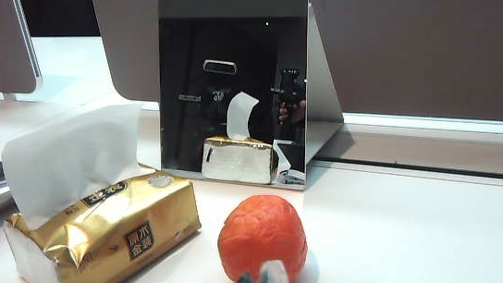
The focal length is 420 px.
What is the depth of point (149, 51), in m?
0.74
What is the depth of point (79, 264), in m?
0.32
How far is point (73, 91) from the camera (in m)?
0.96
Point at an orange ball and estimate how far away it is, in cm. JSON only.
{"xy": [263, 229], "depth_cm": 31.7}
